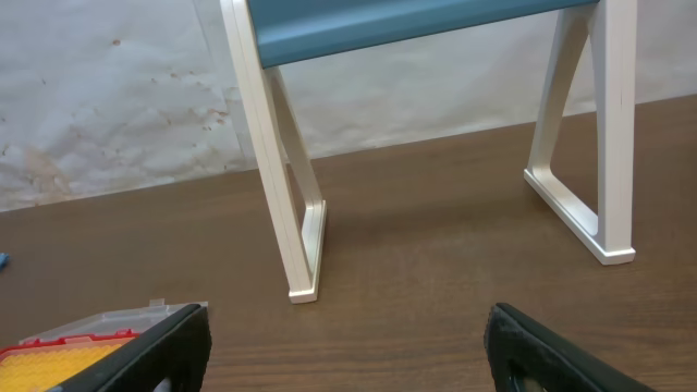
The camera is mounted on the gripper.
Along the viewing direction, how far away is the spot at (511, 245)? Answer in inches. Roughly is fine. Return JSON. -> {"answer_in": 14}
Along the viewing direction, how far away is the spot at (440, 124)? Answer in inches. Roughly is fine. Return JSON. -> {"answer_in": 24}
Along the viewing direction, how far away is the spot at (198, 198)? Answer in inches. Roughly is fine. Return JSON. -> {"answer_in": 23}
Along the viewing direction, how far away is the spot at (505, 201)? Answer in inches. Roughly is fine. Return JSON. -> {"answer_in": 16}
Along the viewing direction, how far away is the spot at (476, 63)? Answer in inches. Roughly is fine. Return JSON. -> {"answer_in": 22}
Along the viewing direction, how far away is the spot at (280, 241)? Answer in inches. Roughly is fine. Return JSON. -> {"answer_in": 13}
